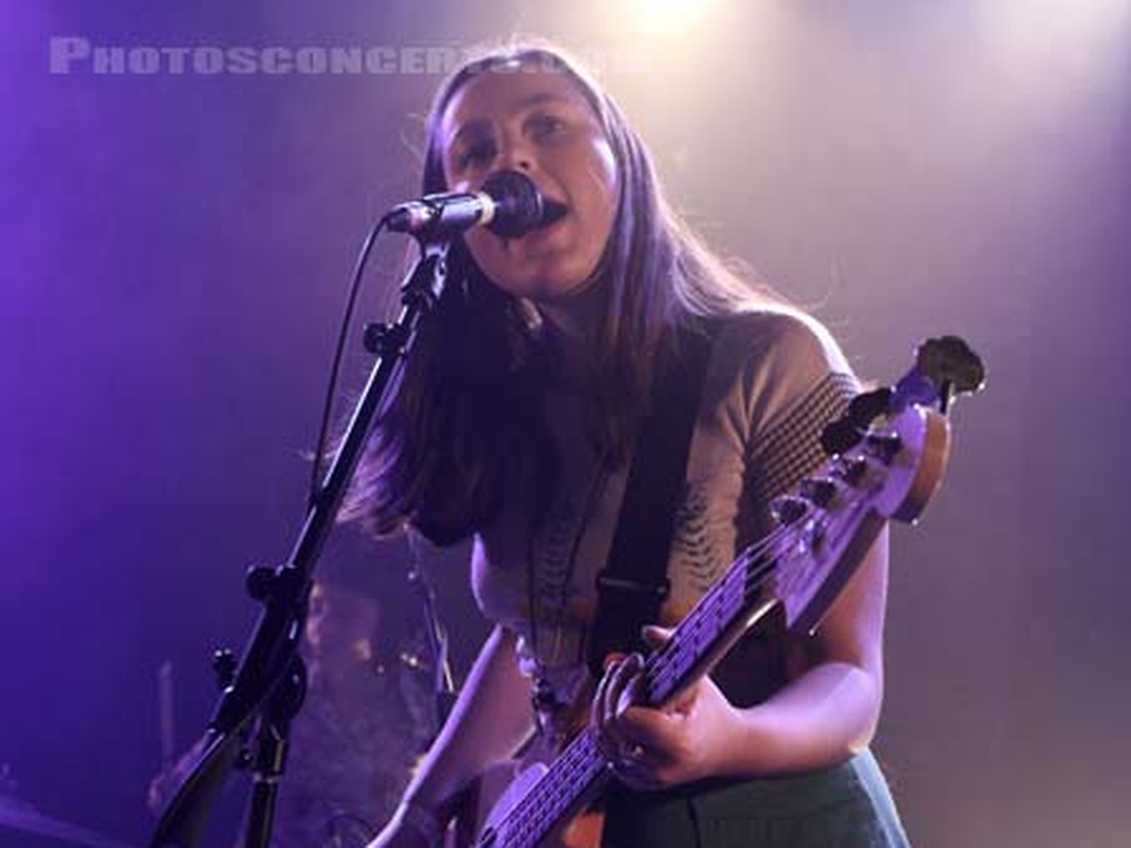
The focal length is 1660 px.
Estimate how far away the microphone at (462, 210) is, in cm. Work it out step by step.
Edges: (387, 231), (535, 184)
True size across the view ≈ 21.1 cm
Apparent size = √((535 − 387)² + (231 − 184)²) = 155 px
Depth = focal length × true size / apparent size = 1660 × 21.1 / 155 = 226.0 cm
